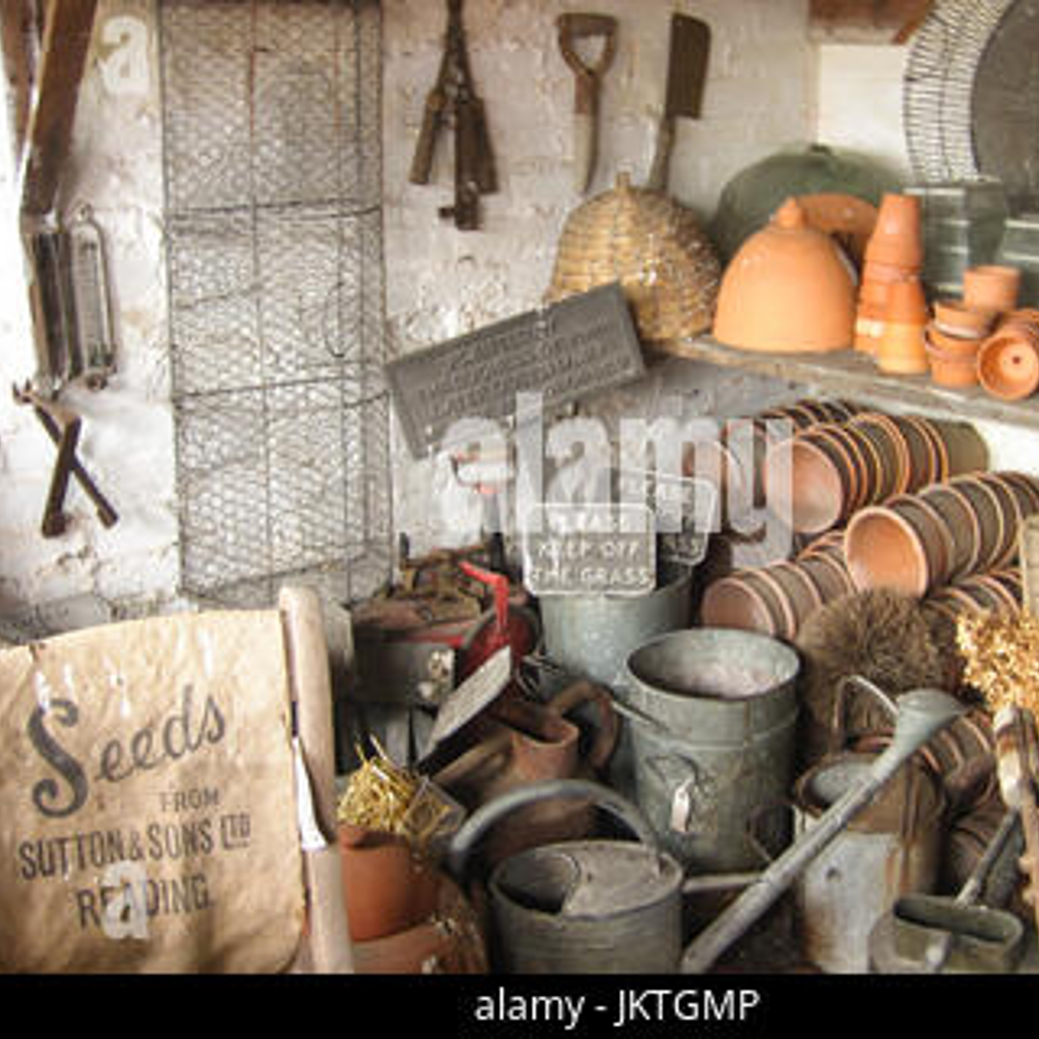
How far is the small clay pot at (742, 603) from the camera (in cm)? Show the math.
Opposite edges: (698, 621), (776, 622)
Physical size ≈ 20.6 cm
Size in the image = √((776 − 698)² + (622 − 621)²) = 78 px
Focal length ≈ 1360 px
Distance from the camera = focal length × physical size / size in the image = 1360 × 20.6 / 78 = 359.2 cm
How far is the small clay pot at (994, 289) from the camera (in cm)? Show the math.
Opposite edges: (961, 288), (1021, 288)
Physical size ≈ 13.6 cm
Size in the image = 1021 − 961 = 60 px
Distance from the camera = focal length × physical size / size in the image = 1360 × 13.6 / 60 = 308.3 cm
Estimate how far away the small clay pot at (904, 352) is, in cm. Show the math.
Opposite edges: (874, 354), (928, 354)
Physical size ≈ 12.9 cm
Size in the image = 928 − 874 = 54 px
Distance from the camera = focal length × physical size / size in the image = 1360 × 12.9 / 54 = 324.9 cm
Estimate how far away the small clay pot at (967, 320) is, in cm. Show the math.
Opposite edges: (932, 305), (992, 327)
Physical size ≈ 14.5 cm
Size in the image = √((992 − 932)² + (327 − 305)²) = 64 px
Distance from the camera = focal length × physical size / size in the image = 1360 × 14.5 / 64 = 308.1 cm
